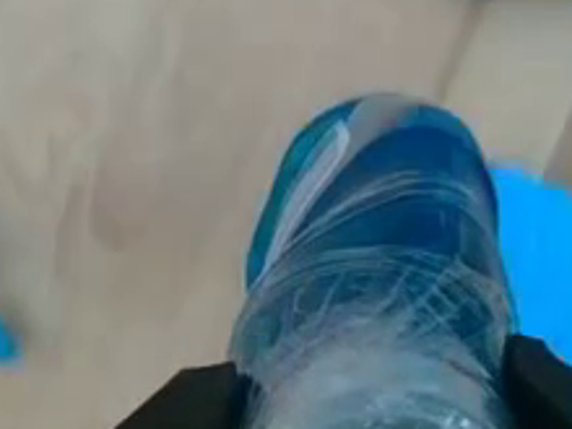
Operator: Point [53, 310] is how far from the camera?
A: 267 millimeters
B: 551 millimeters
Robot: A: 267 millimeters
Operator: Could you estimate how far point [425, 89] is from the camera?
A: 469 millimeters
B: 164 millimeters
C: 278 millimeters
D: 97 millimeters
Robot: C: 278 millimeters
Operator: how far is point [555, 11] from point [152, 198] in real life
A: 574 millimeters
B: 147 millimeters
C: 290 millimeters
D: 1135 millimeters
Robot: B: 147 millimeters
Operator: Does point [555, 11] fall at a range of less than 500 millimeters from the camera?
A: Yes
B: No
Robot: A: Yes
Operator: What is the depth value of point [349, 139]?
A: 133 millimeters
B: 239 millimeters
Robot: A: 133 millimeters
